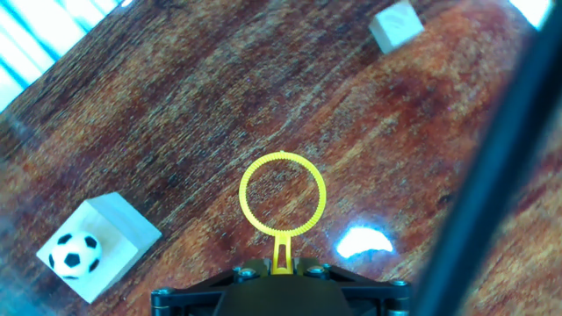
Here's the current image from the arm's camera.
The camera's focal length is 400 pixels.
Question: How much jaw opening does the ball require (cm)? Digits only.
Answer: 3.3

Question: Tell me the distance between the ball at (75, 257) and the cube at (106, 218). Give it in cm. Digits only.
Answer: 4.1

